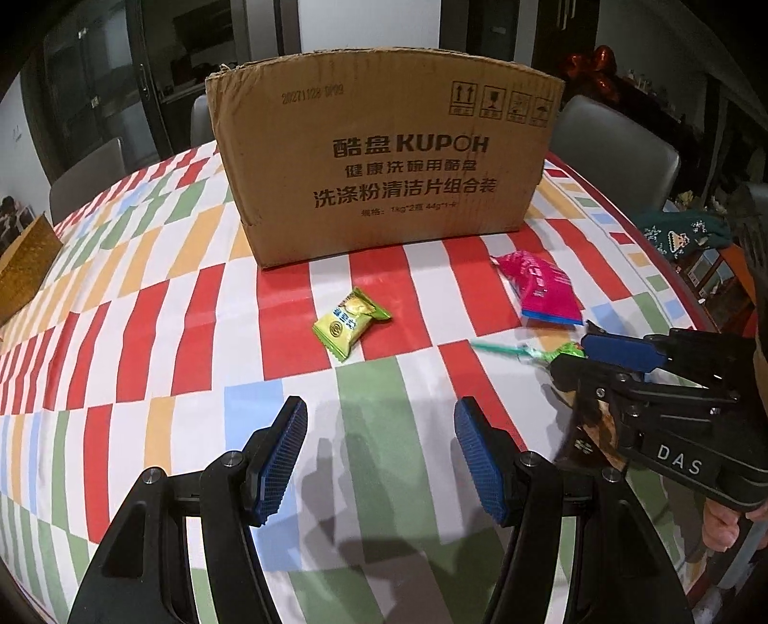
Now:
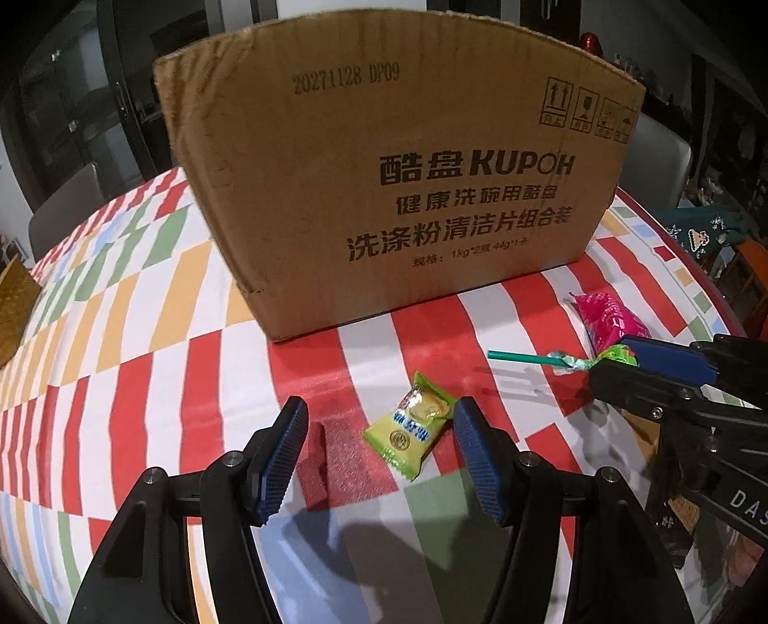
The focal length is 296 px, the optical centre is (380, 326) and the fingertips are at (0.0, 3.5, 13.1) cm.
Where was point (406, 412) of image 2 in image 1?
[342, 308]
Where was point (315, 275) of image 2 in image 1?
[293, 217]
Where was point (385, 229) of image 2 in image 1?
[339, 186]
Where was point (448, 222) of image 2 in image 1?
[384, 184]
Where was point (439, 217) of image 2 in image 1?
[377, 180]
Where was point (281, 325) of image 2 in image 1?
[268, 255]
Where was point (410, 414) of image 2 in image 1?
[344, 310]
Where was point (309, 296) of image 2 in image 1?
[288, 233]
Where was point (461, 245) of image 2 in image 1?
[397, 202]
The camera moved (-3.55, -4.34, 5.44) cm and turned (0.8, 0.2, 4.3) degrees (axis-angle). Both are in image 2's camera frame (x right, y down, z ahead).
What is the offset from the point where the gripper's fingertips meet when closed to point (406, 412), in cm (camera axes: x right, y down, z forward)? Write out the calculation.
In image 1: (342, 308)
Lens distortion: small
With the camera's turn undone = (342, 308) rotated by (-0.8, -0.2, -4.3) degrees = (340, 315)
Shift in y = 315 - 412 = -97 px
Pixels from centre = 315 - 326 = -11 px
Depth = (focal length * move down - pixels from centre * move ahead) / shift = (296 * (-4.34) - (-11) * 5.44) / (-97) = (-1284.64 - (-59.84)) / (-97) = -1224.8 / (-97) = 12.6 cm
Right of the camera ≈ 1.2 cm
Down from the camera ≈ 3.8 cm
Offset = (right, down, depth) - fingertips = (1.2, 3.8, 12.6) - (0.0, 3.5, 13.1) = (1.2, 0.3, -0.5) cm
Between the fingers? yes
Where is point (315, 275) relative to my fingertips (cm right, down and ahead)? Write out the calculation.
In image 1: (293, 217)
Lens distortion: too large to triangulate
Depth ≈ 12.9 cm
Right of the camera = (x - centre x) * depth / focal length = (315 - 380) * 12.9 / 296 = -2.8 cm
Down from the camera = (y - centre y) * depth / focal length = (275 - 326) * 12.9 / 296 = -2.2 cm
Offset = (right, down, depth) - fingertips = (-2.8, -2.2, 12.9) - (0.0, 3.5, 13.1) = (-2.8, -5.7, -0.2) cm
Between the fingers? no
